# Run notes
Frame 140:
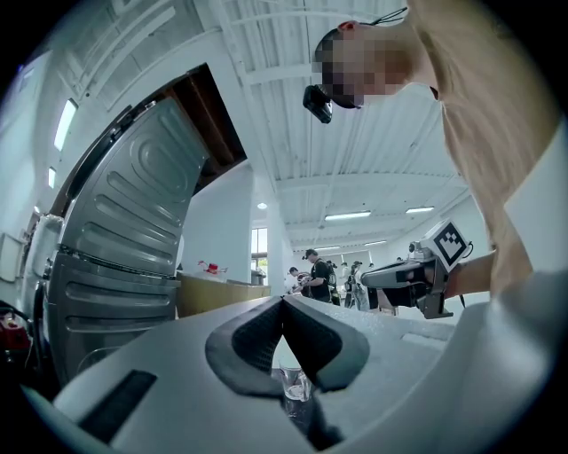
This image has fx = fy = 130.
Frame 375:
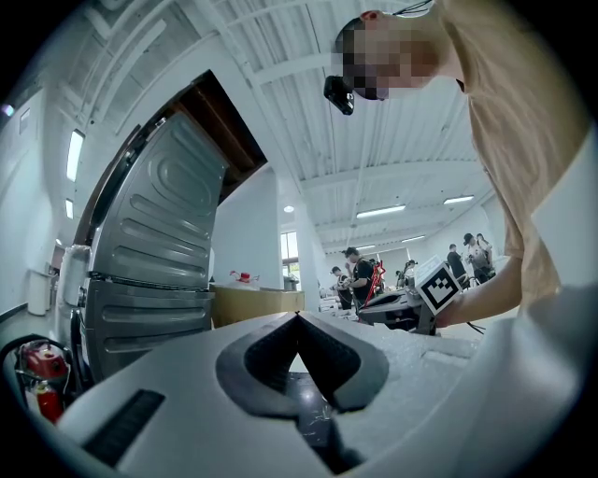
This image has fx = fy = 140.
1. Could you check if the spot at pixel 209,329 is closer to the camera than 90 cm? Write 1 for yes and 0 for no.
1
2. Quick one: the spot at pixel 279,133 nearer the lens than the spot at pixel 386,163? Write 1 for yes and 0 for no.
1
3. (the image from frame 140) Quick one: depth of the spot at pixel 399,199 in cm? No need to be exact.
approx. 300 cm
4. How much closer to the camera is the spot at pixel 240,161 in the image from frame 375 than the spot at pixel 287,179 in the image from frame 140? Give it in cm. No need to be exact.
80 cm
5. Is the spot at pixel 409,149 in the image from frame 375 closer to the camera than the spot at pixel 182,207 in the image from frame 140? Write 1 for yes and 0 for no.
0
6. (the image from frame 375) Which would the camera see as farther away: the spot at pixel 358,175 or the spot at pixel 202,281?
the spot at pixel 358,175
